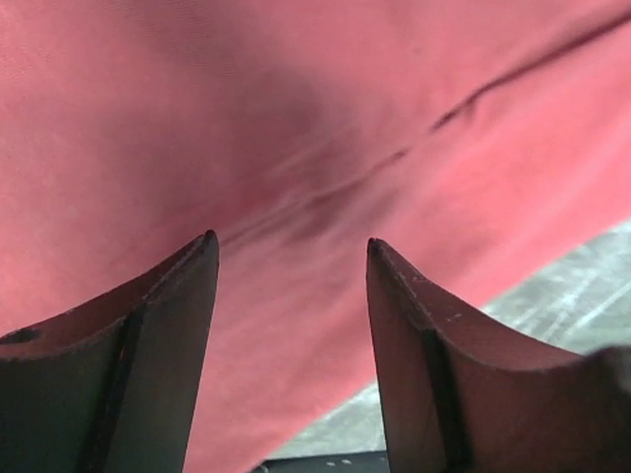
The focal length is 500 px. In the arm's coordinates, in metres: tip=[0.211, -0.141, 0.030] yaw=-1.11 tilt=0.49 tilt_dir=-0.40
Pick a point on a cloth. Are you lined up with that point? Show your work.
Cloth: at (463, 73)
Going straight down, the gripper lands at: (266, 204)
Gap right in the image ≈ 0.070 m
Gap up in the image ≈ 0.038 m
Image right, in the arm's axes = (cos(yaw), sin(yaw)) = (cos(-1.11), sin(-1.11)) = (0.445, -0.896)
Image up, in the arm's axes = (-sin(yaw), cos(yaw)) = (0.896, 0.445)
Move = gap right · image right + gap up · image up = 0.070 · (0.445, -0.896) + 0.038 · (0.896, 0.445) = (0.065, -0.046) m
Target = tip + move = (0.211, -0.141) + (0.065, -0.046) = (0.276, -0.187) m
Distance to move = √(0.065² + (-0.046)²) = 0.080 m
Lined up (within 0.02 m)? 0.080 ≥ 0.02, so no
